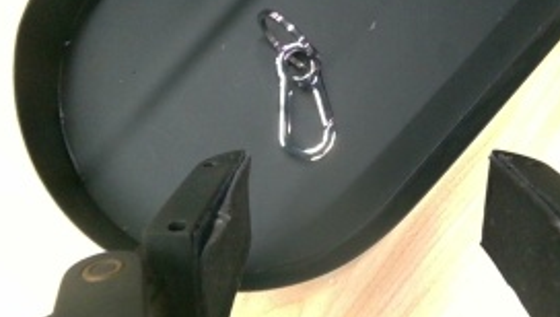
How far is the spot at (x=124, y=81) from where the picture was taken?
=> 18.7 cm
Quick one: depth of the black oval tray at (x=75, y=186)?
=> 17.7 cm
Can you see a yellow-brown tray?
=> no
